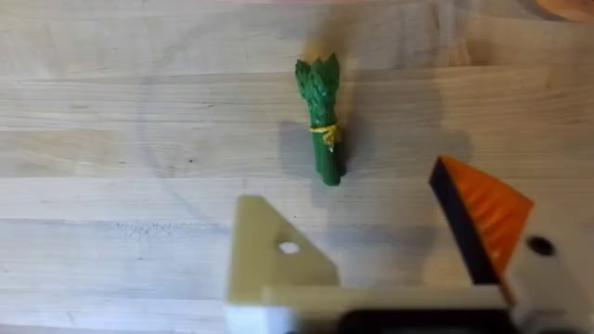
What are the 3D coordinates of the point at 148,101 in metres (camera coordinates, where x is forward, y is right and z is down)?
(0.302, -0.131, -0.062)

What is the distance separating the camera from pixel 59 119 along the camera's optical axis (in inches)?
12.36

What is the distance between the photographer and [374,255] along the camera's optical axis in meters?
0.309

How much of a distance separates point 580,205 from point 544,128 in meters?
0.073

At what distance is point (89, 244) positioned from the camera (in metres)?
0.339

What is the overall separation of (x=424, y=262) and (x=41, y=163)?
372 mm

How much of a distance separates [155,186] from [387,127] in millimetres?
218

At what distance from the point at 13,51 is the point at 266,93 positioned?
0.771ft

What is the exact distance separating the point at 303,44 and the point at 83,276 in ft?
1.038

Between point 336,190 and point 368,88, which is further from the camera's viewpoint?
point 336,190

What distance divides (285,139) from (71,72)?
20.3 centimetres

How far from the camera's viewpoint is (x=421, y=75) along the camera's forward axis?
0.889ft

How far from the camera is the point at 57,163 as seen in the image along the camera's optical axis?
0.323 metres

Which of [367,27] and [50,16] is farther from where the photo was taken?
[50,16]

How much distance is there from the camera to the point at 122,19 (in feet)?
0.948

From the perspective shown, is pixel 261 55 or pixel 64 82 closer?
pixel 261 55

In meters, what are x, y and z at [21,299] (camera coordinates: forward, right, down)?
(0.362, -0.292, 0.138)

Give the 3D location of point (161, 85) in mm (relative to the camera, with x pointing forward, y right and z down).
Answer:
(297, -117, -74)

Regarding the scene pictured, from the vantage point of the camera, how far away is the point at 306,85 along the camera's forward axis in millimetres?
259

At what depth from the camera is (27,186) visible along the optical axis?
332 millimetres

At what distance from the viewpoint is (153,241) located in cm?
33.0
